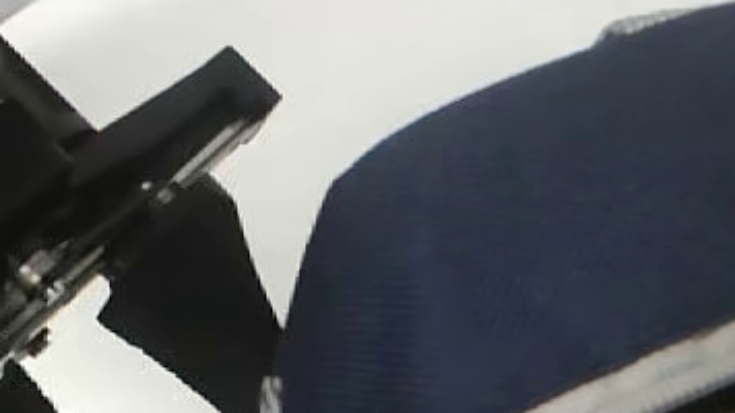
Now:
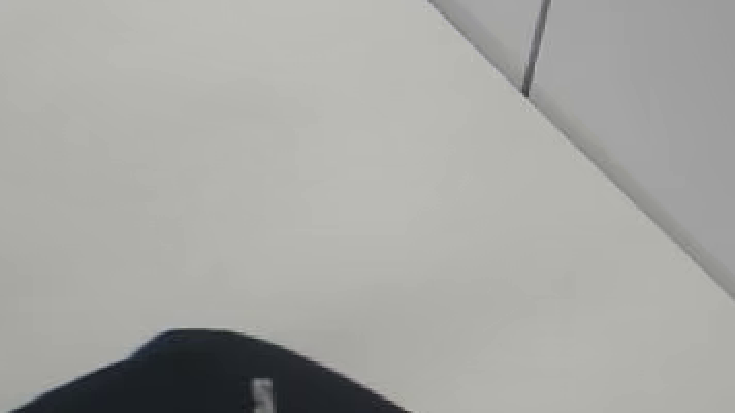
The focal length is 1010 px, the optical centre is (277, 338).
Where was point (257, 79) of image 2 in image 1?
out of view
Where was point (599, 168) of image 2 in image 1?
out of view
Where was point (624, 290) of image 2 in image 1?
out of view
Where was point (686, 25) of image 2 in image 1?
out of view
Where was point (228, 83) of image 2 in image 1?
out of view
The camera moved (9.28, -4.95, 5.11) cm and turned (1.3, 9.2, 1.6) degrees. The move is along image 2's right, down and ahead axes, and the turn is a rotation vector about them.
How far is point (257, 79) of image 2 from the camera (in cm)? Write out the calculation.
Match in image 1: out of view, so can't triangulate
Depth by eye ≈ 52.2 cm
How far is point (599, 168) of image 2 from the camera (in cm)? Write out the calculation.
Match in image 1: out of view, so can't triangulate
Depth by eye ≈ 48.2 cm
